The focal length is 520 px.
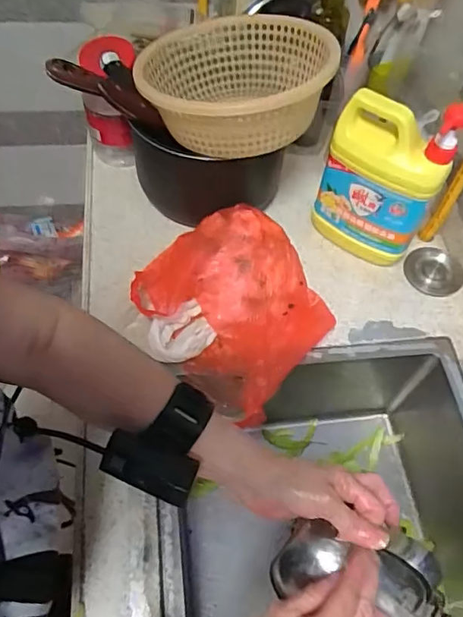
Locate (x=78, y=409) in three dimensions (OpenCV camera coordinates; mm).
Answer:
(-122, 81, 413)

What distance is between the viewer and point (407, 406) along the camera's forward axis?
82.6 centimetres

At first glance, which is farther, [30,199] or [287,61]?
[30,199]

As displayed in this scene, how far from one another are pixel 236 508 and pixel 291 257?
0.391 metres

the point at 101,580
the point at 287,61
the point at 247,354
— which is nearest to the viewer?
the point at 101,580

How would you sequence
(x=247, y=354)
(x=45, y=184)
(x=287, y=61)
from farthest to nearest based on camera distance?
(x=45, y=184) → (x=287, y=61) → (x=247, y=354)

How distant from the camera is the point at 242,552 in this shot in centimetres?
76.1

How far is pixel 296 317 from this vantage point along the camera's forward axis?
0.649 meters

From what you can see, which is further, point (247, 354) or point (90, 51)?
point (90, 51)

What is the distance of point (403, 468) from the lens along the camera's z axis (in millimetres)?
788

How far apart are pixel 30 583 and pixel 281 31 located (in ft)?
2.204

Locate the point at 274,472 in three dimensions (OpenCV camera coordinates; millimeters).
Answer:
(34, 128, 404)

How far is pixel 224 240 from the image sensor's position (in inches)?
26.53

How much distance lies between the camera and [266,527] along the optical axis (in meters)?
0.807

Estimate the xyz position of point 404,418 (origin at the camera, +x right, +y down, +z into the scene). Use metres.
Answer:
(0.276, 0.175, 0.820)

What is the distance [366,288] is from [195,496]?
387 mm

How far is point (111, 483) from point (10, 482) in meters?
0.191

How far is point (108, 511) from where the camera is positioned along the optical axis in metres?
0.557

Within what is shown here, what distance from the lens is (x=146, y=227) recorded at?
0.790m

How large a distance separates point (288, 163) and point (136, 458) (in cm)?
64.4

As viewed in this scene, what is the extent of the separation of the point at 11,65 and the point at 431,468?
1.136m

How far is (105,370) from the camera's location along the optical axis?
0.397 meters

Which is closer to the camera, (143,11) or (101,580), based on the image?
(101,580)
